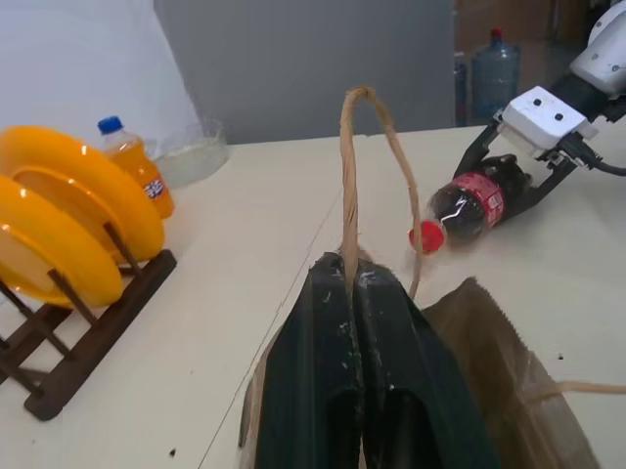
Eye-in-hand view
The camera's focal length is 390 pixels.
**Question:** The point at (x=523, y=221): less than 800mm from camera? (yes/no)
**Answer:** Yes

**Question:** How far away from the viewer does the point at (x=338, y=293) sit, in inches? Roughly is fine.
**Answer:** 3in

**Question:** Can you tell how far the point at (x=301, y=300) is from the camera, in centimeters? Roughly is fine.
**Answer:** 7cm

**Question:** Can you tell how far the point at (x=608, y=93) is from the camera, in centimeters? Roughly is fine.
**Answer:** 29cm

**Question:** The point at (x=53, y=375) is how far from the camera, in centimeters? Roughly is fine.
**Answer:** 34cm

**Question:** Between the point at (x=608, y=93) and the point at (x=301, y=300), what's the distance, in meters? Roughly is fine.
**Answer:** 0.35m

